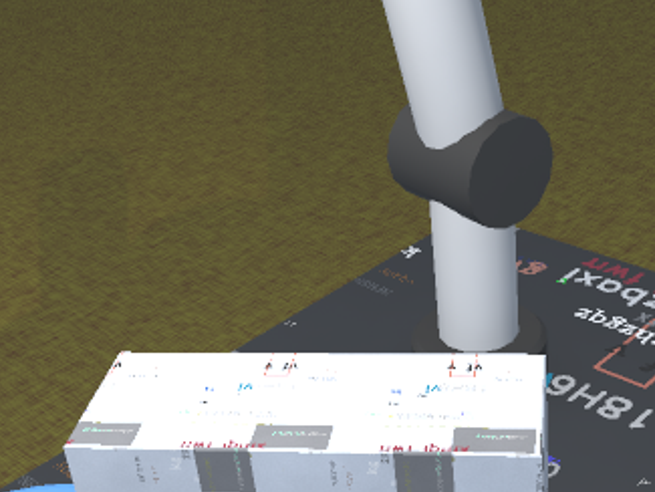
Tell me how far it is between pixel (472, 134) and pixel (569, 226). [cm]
192.8

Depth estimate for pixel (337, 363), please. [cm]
44.7

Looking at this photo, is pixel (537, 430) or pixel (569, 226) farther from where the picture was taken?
pixel (569, 226)

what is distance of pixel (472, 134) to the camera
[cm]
70.0

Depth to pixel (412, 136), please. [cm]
73.4

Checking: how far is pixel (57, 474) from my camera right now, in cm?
77.0

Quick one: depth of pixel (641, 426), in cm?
74.5

